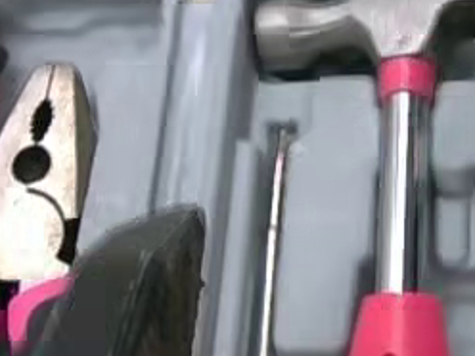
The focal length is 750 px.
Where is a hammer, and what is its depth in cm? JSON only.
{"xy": [403, 8], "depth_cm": 16.1}
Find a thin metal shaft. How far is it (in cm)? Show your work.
Pixel: (403, 207)
Edge pixels: (401, 292), (404, 93)
Span in pixels = sqrt((404 - 401)**2 + (292 - 93)**2) = 199 px
Physical span ~ 4.2 cm
Distance = focal length * physical span / span in pixels = 750 * 4.2 / 199 = 15.8 cm
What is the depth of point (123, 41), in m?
0.19
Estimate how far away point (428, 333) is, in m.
0.14
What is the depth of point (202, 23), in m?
0.17
